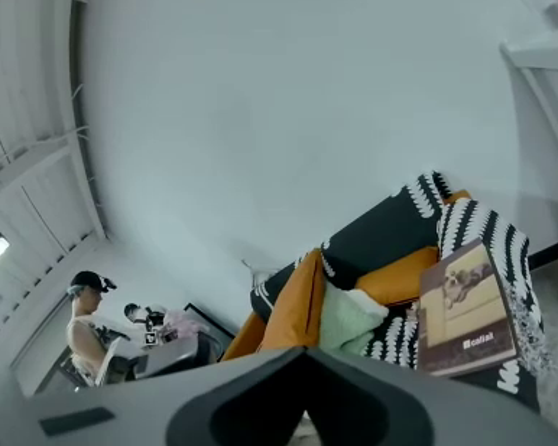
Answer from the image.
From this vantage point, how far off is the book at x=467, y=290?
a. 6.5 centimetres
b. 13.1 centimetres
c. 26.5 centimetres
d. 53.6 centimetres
c. 26.5 centimetres
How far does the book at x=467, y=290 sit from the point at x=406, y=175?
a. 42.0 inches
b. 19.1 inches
b. 19.1 inches
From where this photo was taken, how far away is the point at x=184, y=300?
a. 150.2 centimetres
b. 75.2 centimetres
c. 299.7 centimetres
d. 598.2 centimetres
c. 299.7 centimetres
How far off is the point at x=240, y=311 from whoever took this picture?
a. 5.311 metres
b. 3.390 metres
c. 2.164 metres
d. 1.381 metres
c. 2.164 metres
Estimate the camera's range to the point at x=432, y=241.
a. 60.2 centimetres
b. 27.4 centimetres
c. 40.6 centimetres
a. 60.2 centimetres
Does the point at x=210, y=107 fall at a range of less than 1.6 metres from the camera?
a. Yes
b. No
a. Yes
